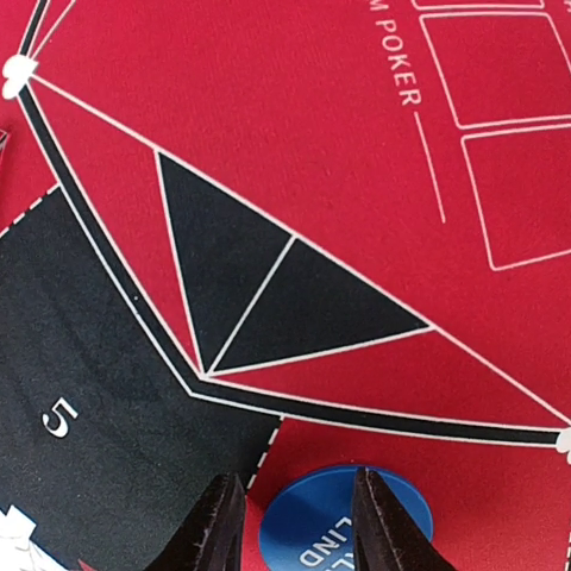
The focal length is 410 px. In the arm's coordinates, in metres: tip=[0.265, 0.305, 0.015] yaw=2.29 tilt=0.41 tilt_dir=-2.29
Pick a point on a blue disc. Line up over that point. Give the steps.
Blue disc: at (305, 534)
Where the gripper would land: (296, 484)
Gap right in the picture ≈ 0.002 m
Gap up in the picture ≈ -0.016 m
Picture right, in the arm's axes = (cos(yaw), sin(yaw)) = (cos(2.29), sin(2.29)) = (-0.659, 0.752)
Picture up, in the arm's axes = (-sin(yaw), cos(yaw)) = (-0.752, -0.659)
Move = gap right × picture right + gap up × picture up = 0.002 × (-0.659, 0.752) + (-0.016) × (-0.752, -0.659) = (0.011, 0.012) m
New position = tip + move = (0.265, 0.305) + (0.011, 0.012) = (0.276, 0.317) m
Length of the move = √(0.011² + 0.012²) = 0.016 m
Lined up already (within 0.02 m)? 0.016 < 0.02, so yes
